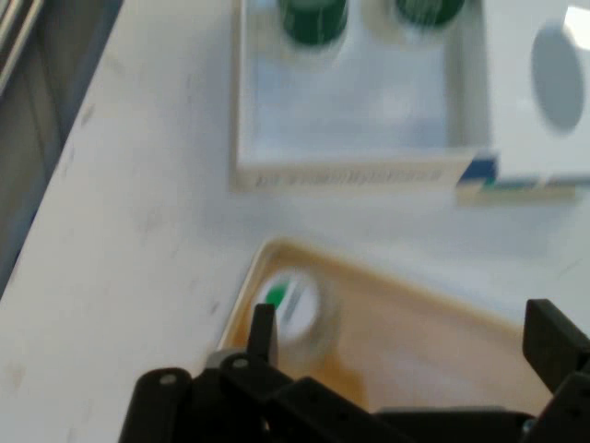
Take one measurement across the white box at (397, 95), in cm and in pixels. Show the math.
Actual size ≈ 23.4 cm
Endpoints: (235, 95), (536, 95)
Size in the image = 536 - 235 = 301 px
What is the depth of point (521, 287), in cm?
46.1
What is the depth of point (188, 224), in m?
0.497
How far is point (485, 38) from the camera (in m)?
0.439
